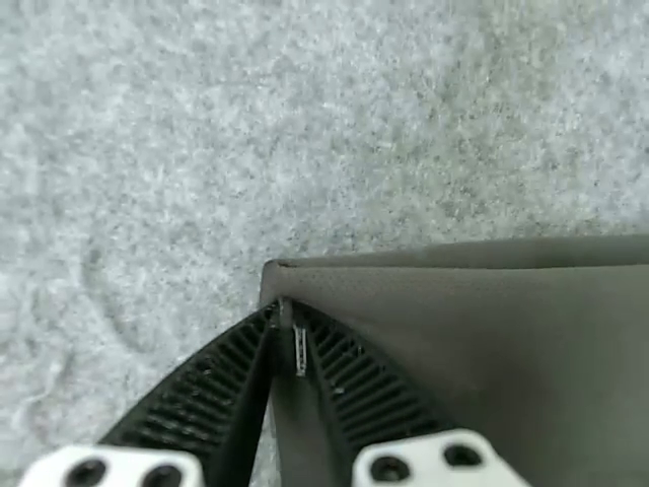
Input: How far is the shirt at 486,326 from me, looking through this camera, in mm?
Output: approximately 124 millimeters
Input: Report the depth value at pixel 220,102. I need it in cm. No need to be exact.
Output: approximately 12 centimeters
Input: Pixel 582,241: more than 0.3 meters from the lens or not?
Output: nope
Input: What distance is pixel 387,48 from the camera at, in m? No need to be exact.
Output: approximately 0.13 meters
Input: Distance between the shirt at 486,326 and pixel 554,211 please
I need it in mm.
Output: approximately 40 millimeters
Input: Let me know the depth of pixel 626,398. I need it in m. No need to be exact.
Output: approximately 0.13 meters
